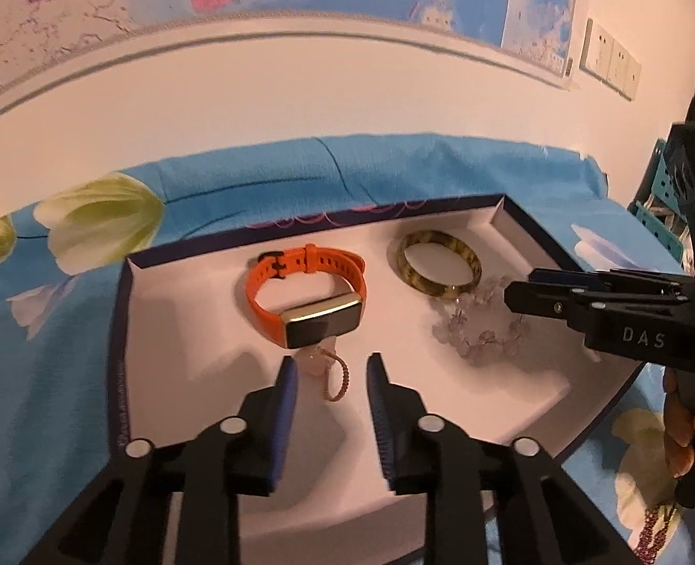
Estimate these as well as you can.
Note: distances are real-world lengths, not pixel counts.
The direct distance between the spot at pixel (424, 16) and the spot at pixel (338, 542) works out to 36.2 cm.
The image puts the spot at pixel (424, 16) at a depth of 20.3 cm.
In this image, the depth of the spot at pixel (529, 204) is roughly 30.2 cm.
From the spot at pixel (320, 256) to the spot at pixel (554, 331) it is 17.0 cm.
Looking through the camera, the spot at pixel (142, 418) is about 12.2 cm away.
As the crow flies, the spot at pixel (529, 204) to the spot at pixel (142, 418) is 37.8 cm.
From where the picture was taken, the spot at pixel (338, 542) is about 10.0 cm away.
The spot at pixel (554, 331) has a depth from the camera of 19.0 cm.
